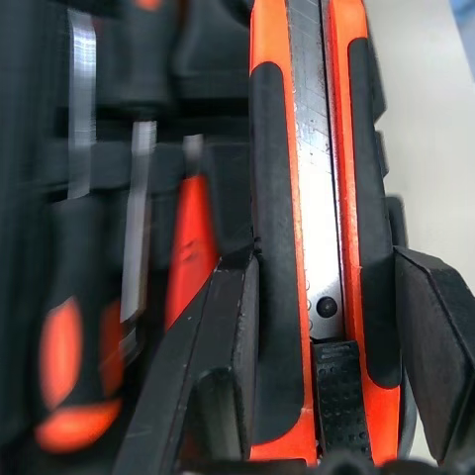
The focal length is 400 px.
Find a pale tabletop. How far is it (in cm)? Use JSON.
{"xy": [442, 167], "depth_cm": 18.9}
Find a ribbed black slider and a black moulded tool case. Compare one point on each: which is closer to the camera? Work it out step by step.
Ribbed black slider: at (337, 395), depth ≈ 9.4 cm
Black moulded tool case: at (209, 59), depth ≈ 16.4 cm
Depths: 9.4 < 16.4
Closer: ribbed black slider
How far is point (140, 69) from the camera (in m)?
0.158
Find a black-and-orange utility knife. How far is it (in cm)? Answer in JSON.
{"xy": [320, 198], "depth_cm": 11.0}
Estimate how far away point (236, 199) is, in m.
0.147
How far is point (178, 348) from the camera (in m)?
0.064
